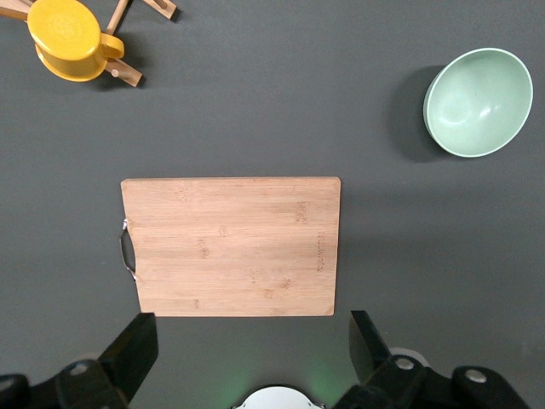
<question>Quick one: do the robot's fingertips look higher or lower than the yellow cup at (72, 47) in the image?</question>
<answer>lower</answer>
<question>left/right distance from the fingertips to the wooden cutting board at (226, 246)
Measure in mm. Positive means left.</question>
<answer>68</answer>
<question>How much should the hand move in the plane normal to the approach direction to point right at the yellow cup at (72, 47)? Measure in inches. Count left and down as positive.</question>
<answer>(8, -9)</answer>
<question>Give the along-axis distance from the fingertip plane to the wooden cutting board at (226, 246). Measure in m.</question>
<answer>0.36</answer>
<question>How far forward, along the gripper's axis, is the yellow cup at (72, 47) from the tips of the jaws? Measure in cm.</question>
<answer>21</answer>
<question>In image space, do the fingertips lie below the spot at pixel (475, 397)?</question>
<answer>no</answer>
